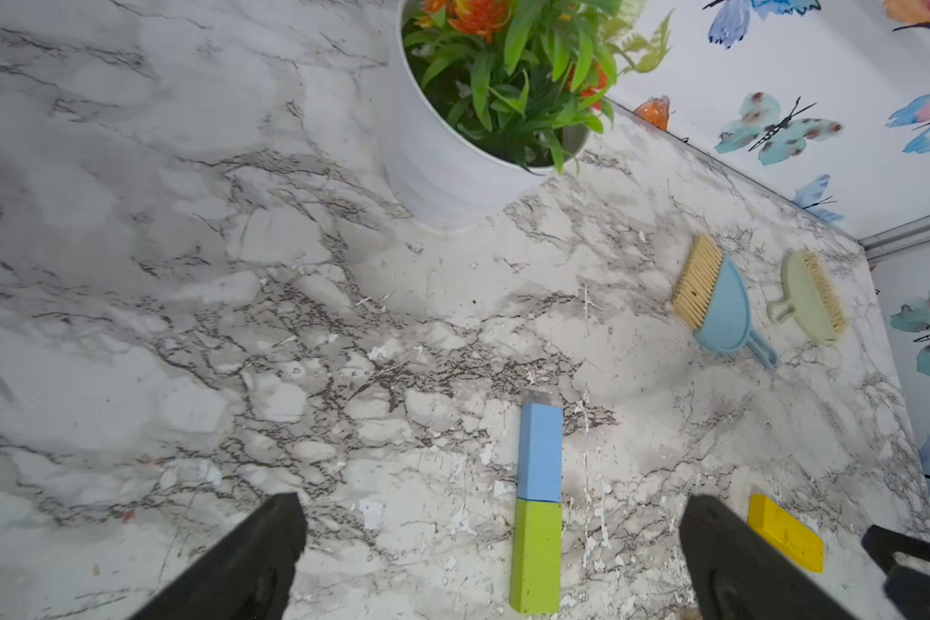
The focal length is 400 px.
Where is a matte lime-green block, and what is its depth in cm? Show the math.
Location: (534, 589)
Edge pixels: (513, 556), (561, 557)
Apparent span = sqrt((561 - 513)**2 + (557 - 556)**2) = 48 px
Real span ~ 3.3 cm
Distance = focal length * real span / apparent span = 400 * 3.3 / 48 = 27.5 cm
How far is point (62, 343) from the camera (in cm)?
20.6
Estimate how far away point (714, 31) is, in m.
0.423
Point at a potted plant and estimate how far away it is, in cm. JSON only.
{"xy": [514, 38], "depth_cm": 15.4}
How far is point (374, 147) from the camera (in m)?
0.316
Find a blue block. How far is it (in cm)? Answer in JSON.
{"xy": [542, 418], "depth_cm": 29.8}
